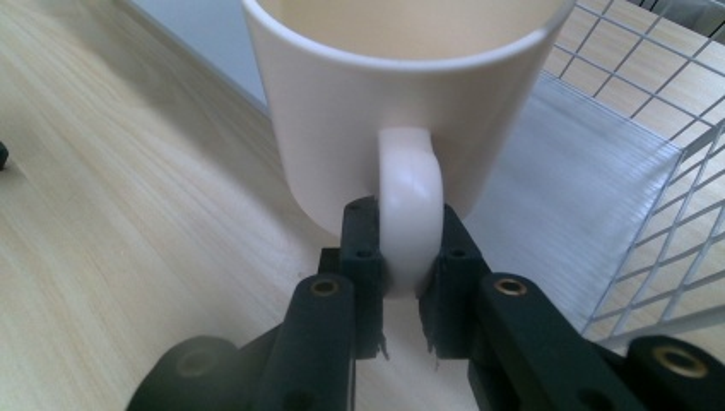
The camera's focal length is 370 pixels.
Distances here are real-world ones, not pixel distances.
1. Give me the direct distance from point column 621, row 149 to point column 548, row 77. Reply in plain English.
~67mm
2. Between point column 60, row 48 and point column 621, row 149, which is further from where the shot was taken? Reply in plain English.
Point column 60, row 48, it's more distant.
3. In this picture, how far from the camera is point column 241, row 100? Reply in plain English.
The depth is 245mm.
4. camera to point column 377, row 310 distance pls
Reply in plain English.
Somewhere near 79mm.
